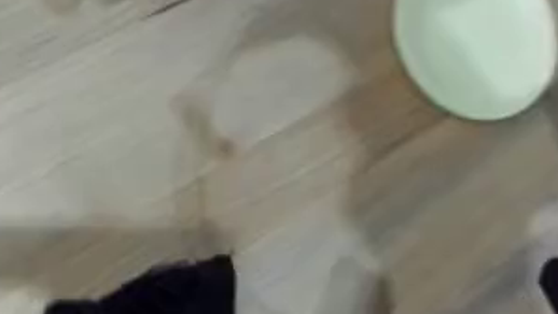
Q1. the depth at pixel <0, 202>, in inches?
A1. Estimated at 13.1 in.

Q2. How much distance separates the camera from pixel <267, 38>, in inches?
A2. Estimated at 15.8 in.

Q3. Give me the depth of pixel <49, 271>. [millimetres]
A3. Looks like 333 mm.

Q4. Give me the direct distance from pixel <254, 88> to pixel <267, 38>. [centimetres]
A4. They're about 3.2 cm apart.

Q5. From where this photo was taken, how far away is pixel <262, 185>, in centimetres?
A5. About 38.1 cm from the camera.

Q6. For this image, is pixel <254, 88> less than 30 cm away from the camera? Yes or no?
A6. No

